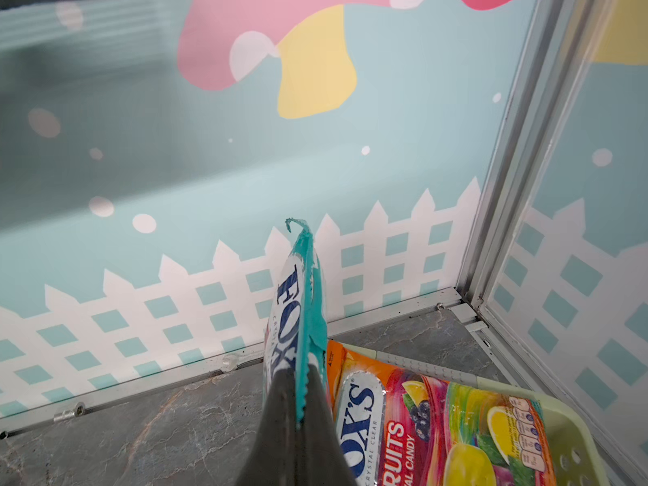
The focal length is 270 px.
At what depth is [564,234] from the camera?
1.033 ft

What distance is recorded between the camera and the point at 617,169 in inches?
10.22

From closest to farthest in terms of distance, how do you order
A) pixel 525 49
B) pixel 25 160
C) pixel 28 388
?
pixel 25 160 → pixel 525 49 → pixel 28 388

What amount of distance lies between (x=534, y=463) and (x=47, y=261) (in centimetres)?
42.7

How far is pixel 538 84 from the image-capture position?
0.910ft

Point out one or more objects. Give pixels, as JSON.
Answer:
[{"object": "teal candy bag", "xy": [295, 303]}]

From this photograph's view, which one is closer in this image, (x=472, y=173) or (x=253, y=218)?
(x=253, y=218)

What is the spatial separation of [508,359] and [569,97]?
0.902 ft

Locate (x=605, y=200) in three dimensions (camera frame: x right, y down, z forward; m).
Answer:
(0.250, -0.036, 0.273)

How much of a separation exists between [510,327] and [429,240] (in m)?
0.16

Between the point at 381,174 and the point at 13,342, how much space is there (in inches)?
17.85

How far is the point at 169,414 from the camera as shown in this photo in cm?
30.5

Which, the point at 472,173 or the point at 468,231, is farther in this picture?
the point at 468,231

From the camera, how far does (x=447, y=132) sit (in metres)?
0.30

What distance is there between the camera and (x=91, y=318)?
0.29m

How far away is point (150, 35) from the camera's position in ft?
0.59

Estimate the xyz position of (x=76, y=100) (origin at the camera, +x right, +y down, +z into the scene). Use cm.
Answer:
(-18.9, -10.2, 18.5)

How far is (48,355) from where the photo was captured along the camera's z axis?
30.0cm
